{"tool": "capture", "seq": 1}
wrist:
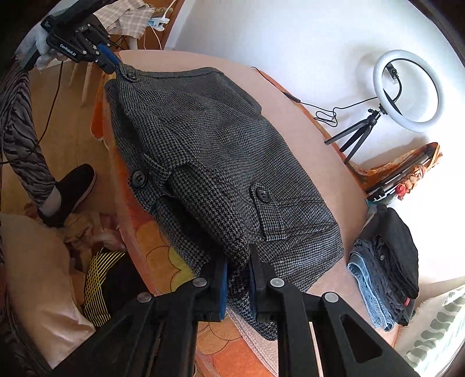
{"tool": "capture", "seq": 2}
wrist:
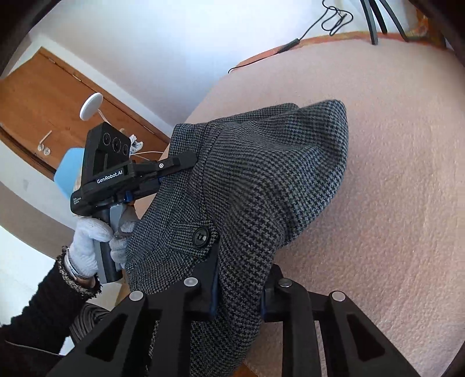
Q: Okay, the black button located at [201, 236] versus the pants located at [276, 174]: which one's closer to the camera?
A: the pants
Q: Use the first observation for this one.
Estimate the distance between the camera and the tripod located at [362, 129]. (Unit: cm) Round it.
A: ~40 cm
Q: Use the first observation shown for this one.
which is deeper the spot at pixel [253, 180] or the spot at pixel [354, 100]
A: the spot at pixel [354, 100]
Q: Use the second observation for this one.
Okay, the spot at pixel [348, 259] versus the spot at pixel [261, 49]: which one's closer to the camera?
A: the spot at pixel [348, 259]
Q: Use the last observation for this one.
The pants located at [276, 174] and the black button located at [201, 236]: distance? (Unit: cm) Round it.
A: ~7 cm
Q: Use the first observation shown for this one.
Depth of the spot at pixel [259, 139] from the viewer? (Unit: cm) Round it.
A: ~24 cm
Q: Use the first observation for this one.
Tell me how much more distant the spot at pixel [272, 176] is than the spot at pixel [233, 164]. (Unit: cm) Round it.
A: ~3 cm
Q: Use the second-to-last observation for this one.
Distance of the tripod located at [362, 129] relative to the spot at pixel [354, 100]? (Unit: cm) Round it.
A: ~13 cm
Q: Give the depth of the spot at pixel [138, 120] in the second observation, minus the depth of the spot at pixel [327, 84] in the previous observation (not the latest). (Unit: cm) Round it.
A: 79 cm
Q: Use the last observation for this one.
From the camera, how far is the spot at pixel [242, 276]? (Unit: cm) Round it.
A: ~8 cm
